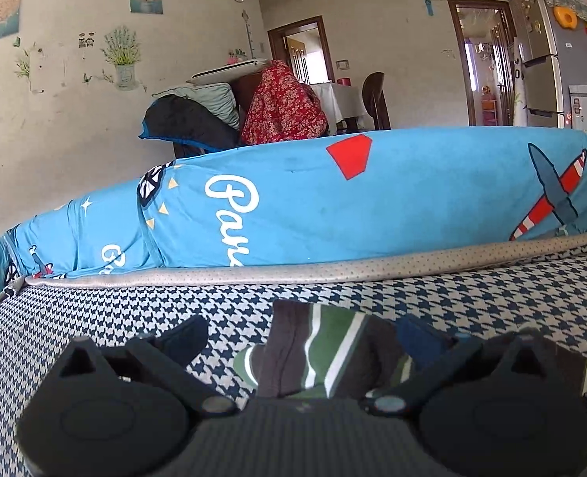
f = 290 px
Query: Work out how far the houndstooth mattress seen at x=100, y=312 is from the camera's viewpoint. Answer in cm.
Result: Roughly 40.1 cm.
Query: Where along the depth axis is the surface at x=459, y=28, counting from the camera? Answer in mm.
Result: Roughly 2500 mm.
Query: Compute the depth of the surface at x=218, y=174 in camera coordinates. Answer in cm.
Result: Roughly 42.0 cm.
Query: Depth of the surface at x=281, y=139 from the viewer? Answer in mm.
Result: Roughly 1222 mm.
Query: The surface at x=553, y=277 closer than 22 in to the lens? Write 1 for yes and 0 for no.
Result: 1
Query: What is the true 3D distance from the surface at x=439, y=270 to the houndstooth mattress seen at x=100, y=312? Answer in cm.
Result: Roughly 51.8 cm.
